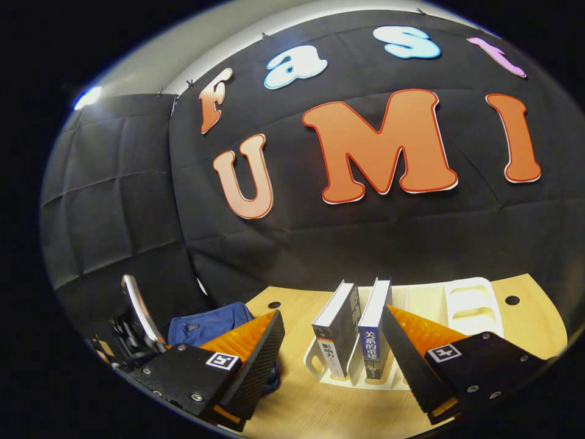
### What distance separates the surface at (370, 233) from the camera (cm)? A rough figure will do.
About 52 centimetres.

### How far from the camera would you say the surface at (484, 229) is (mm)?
About 331 millimetres.

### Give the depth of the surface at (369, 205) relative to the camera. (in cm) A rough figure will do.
About 49 centimetres.

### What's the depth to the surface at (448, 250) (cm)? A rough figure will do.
About 41 centimetres.

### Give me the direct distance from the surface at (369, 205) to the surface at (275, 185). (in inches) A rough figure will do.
About 12 inches.

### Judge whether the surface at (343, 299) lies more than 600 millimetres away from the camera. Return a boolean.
False

